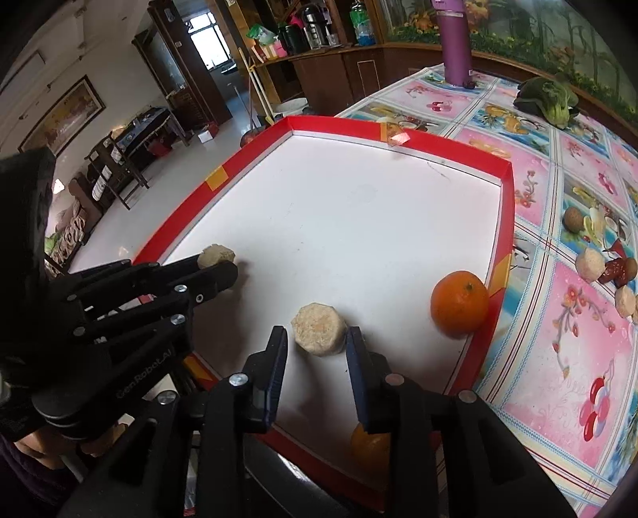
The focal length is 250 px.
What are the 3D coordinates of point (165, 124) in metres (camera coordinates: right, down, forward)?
(-2.265, -2.182, 2.698)

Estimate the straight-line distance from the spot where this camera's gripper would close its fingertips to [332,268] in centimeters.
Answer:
5.1

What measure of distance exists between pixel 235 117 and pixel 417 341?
372.2 centimetres

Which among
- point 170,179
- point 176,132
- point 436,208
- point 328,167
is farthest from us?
point 176,132

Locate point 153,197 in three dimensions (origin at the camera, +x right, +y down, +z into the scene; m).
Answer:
(-1.803, -0.805, 2.205)

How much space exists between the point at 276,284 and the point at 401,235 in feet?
0.309

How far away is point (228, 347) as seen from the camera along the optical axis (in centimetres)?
14.9

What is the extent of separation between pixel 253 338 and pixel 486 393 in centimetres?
14.6

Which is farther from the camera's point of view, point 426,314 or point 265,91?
point 265,91

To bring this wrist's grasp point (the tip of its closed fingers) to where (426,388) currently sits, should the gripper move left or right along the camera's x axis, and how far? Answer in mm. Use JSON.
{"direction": "right", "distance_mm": 58}

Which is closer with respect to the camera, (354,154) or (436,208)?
(436,208)

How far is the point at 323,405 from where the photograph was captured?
0.118 m

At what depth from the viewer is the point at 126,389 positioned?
6.3 centimetres

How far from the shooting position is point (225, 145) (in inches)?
90.81

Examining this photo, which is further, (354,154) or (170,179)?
(170,179)

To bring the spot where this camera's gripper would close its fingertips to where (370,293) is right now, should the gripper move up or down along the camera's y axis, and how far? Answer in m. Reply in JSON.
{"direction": "up", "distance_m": 0.022}

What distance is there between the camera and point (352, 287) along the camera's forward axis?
153mm

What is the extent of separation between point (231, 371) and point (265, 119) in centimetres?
222.9

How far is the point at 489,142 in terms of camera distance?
0.211m

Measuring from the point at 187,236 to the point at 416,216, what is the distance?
8.30 inches

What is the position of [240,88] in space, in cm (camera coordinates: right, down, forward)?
(-115.7, -275.8, 285.3)

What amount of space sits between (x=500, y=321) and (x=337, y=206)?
5.87 inches

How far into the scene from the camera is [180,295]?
0.363 feet

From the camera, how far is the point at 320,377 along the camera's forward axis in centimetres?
12.7

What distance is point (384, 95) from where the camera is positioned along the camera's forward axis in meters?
0.311

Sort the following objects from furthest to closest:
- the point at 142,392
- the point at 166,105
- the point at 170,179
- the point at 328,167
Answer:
1. the point at 166,105
2. the point at 170,179
3. the point at 328,167
4. the point at 142,392

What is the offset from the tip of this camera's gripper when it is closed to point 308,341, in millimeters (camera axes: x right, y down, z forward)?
(-5, -3, -18)
